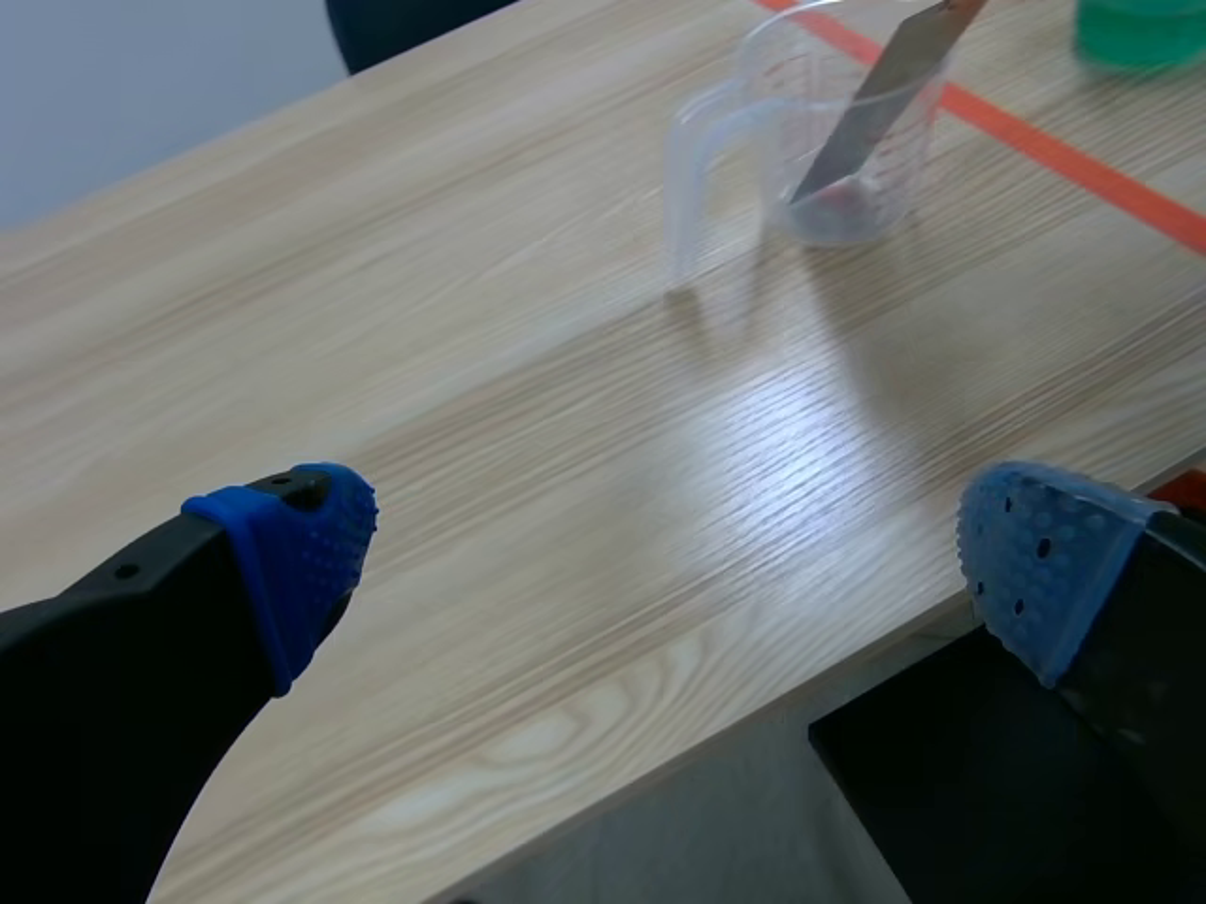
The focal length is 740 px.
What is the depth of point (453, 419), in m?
0.36
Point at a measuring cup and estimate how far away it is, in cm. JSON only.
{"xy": [777, 61], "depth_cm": 35.4}
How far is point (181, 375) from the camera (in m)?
0.42
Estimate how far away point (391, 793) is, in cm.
26.1
